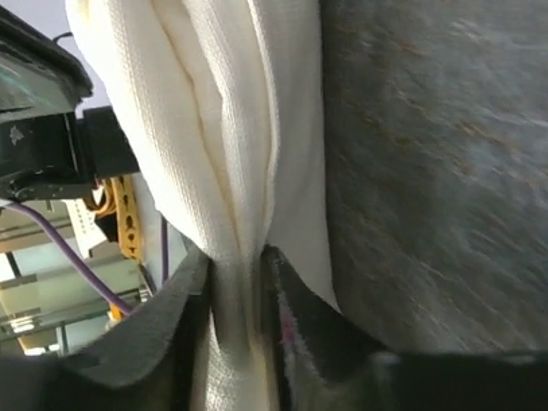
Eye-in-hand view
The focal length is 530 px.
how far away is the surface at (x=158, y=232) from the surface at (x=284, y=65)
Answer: approx 0.563 m
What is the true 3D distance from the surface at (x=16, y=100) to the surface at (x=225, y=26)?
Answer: I get 0.086 m.
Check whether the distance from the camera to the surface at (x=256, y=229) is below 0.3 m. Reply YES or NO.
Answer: YES
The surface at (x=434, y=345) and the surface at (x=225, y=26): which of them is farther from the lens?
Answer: the surface at (x=434, y=345)
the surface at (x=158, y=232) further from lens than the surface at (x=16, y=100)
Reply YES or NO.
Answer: YES
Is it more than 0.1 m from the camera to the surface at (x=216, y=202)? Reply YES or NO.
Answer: YES
